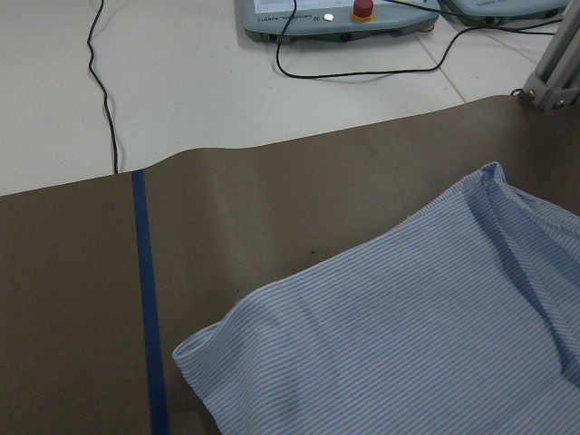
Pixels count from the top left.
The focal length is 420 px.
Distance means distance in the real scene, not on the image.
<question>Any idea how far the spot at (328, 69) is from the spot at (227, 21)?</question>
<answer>~20 cm</answer>
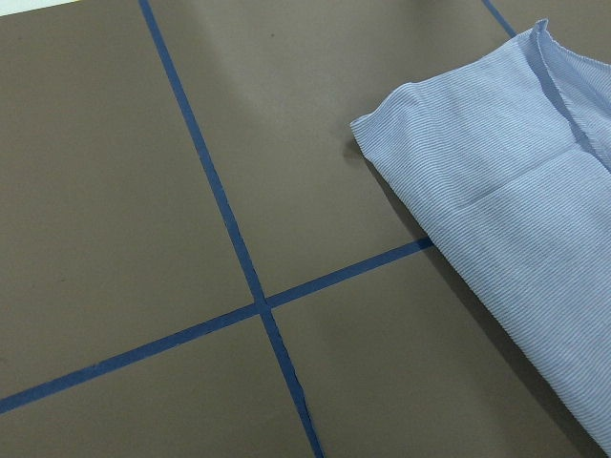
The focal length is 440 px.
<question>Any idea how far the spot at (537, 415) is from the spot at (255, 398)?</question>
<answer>~22 cm</answer>
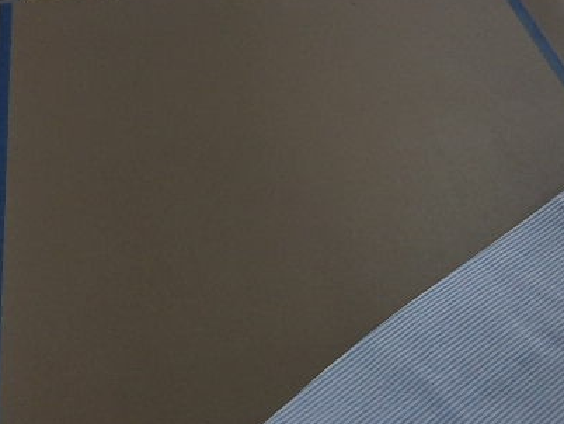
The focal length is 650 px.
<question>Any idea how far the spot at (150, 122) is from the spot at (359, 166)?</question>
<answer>~14 cm</answer>
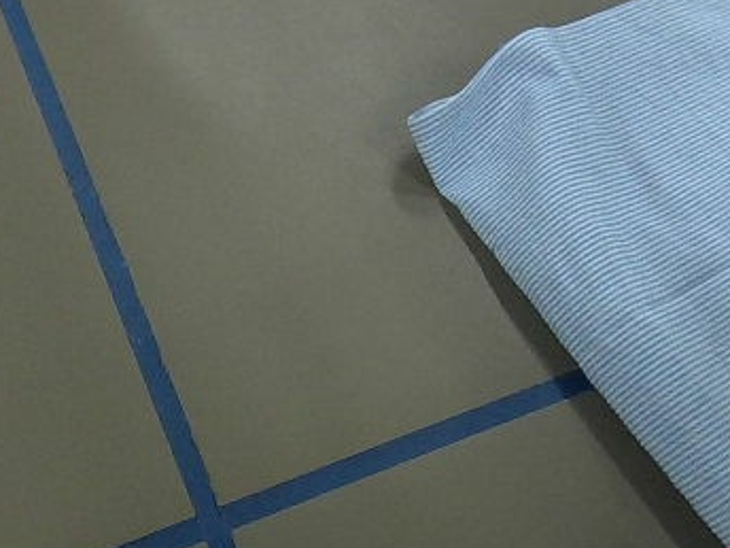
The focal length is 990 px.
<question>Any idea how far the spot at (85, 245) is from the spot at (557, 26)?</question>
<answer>~26 cm</answer>
